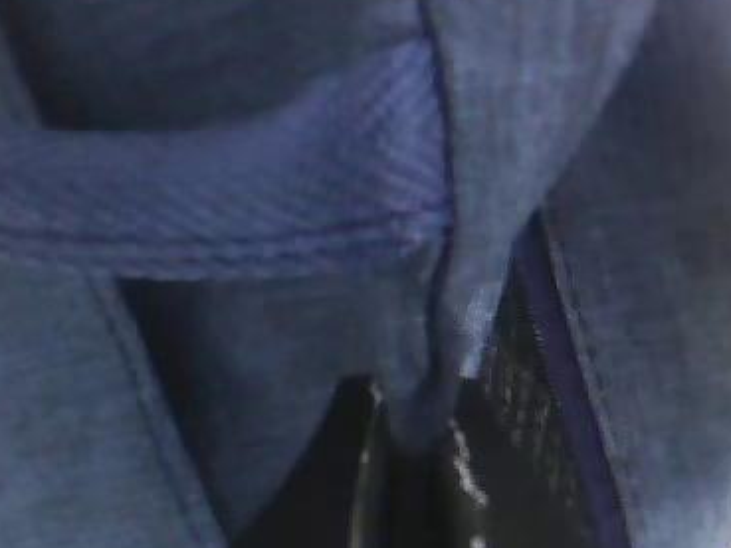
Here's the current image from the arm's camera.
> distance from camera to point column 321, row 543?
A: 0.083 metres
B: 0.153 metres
A
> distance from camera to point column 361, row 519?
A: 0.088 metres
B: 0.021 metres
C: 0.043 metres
A
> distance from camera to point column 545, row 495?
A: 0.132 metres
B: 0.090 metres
B
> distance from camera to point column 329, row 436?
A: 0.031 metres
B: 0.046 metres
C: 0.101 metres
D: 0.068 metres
C
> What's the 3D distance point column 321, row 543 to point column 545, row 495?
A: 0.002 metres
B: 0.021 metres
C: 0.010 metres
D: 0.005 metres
B
